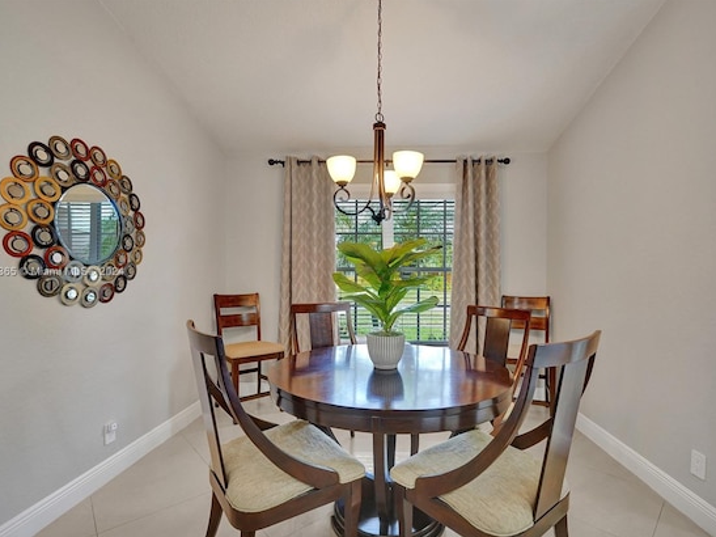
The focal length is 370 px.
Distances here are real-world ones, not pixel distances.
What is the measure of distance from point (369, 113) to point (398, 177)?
1321 millimetres

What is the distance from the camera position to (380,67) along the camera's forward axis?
264cm

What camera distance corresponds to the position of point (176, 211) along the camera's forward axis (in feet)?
9.83

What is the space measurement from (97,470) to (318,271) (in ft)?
7.15

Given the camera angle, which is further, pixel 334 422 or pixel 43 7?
pixel 43 7

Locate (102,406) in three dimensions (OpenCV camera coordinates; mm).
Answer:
(-1486, 809, 2240)

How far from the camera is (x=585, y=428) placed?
2.79 metres

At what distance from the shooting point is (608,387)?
2.51 meters

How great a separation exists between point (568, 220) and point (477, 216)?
0.79 m

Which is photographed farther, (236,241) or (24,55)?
(236,241)

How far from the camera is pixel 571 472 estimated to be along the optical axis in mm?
2236

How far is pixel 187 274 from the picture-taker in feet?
10.3

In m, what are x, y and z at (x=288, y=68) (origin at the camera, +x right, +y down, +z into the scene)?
(-0.49, -1.44, 2.73)

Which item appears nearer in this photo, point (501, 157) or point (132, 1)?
point (132, 1)

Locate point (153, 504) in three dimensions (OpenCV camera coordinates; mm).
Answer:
(-1067, 1241, 1992)

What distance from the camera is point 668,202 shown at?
195cm

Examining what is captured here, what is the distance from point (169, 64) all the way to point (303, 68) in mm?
939

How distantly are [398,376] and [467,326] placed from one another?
1.00 metres

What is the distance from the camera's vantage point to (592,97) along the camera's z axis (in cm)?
276

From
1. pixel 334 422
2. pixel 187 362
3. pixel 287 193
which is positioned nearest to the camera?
pixel 334 422

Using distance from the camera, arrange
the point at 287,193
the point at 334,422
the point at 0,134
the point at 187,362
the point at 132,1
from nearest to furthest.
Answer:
the point at 334,422, the point at 0,134, the point at 132,1, the point at 187,362, the point at 287,193

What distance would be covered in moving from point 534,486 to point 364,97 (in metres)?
2.80

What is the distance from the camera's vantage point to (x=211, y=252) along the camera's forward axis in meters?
3.57
